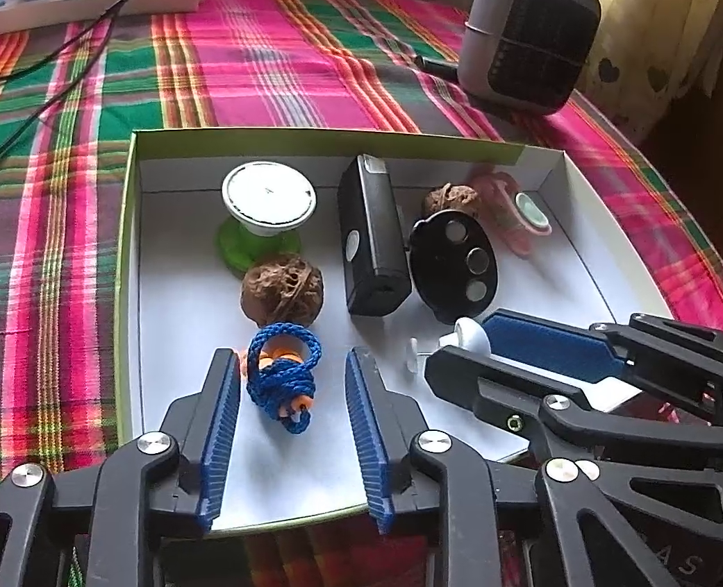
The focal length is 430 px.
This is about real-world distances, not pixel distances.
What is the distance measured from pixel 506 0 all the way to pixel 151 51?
261 mm

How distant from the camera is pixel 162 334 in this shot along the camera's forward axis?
0.452 feet

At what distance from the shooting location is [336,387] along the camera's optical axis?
14.9 cm

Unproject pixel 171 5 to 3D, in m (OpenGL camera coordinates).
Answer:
(-0.156, 0.248, -0.281)

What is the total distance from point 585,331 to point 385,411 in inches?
3.65

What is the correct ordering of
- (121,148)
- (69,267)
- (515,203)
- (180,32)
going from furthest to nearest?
(180,32), (515,203), (121,148), (69,267)

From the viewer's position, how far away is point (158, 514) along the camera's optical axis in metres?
0.063

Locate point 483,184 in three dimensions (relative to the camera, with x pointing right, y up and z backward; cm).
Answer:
(6.7, 5.7, -22.0)

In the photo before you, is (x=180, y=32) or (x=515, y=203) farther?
(x=180, y=32)

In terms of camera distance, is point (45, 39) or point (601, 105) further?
point (601, 105)

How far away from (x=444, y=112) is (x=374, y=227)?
0.181m

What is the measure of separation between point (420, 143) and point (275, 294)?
0.364 ft

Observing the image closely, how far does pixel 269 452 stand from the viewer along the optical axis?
12.9 cm

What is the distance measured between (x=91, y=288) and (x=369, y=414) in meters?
0.116

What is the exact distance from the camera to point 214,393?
0.090m

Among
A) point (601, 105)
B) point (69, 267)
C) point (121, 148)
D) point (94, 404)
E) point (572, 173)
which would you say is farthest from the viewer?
point (601, 105)

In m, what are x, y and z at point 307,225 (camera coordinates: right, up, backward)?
(-0.024, 0.030, -0.186)

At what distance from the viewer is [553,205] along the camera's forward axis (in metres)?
0.251

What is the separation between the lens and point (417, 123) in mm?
268

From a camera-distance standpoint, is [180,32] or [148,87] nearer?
[148,87]

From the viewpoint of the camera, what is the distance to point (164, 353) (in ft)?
0.442

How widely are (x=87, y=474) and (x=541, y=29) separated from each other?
36.4 centimetres

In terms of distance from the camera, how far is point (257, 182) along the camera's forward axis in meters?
0.148
